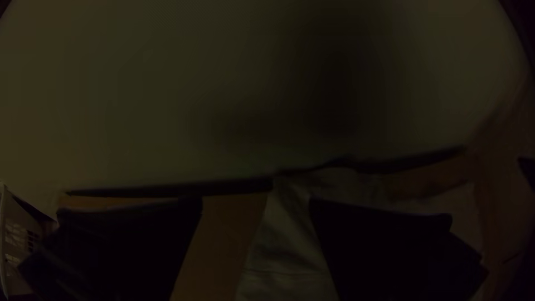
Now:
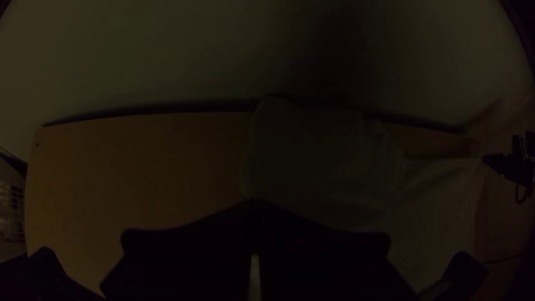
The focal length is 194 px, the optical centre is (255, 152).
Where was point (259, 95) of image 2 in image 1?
[256, 175]
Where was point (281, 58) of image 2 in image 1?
[269, 148]
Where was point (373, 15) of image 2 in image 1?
[344, 97]
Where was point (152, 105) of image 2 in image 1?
[167, 186]
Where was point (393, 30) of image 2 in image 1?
[366, 102]
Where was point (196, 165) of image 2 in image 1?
[208, 239]
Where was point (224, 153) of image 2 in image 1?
[230, 228]
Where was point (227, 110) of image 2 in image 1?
[230, 190]
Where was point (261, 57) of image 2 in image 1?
[252, 150]
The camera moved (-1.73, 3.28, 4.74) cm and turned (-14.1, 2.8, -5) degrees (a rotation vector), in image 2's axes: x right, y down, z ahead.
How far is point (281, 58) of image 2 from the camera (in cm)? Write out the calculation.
Same point in image 1: (269, 148)
Lens distortion: too large to triangulate
Depth by eye: about 16.9 cm
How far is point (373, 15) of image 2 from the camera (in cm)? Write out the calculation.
Same point in image 1: (344, 97)
Lens distortion: too large to triangulate
Depth by eye: about 11.6 cm
